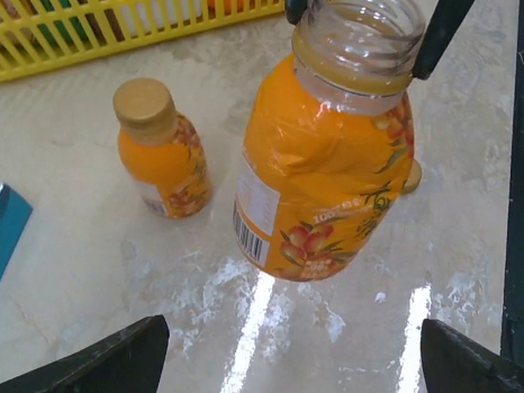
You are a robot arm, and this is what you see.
Q: Going 10 inches along the direction the fingers point: short of the bottle at (160, 146) still?
A: no
Q: Should you shift left or right to be lined up with the bottle at (160, 146)? Use a full sentence.
A: With respect to the fingers, the bottle at (160, 146) is located on the left.
Q: Is the brownish-orange cap at (145, 112) left or right of the gripper, and by how much? No need to be exact. Use a full sentence.
A: Taken left-right from the claw, the brownish-orange cap at (145, 112) is located 4 inches to the left.
Q: In the direction the gripper is pointing, how far off is the brownish-orange cap at (145, 112)? No need to be exact. Use a full sentence.
A: Depth-wise, along the approach, the brownish-orange cap at (145, 112) lies in front of the fingers by 8 inches.
